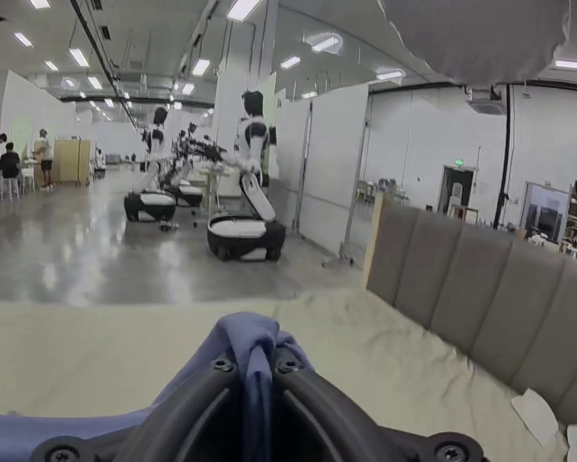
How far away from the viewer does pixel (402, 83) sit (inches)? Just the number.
300.5
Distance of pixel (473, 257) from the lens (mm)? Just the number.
616
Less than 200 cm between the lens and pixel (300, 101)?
no
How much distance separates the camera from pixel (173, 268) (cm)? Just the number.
204.0
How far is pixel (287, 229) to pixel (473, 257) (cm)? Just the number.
305.6
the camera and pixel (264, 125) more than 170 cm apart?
yes
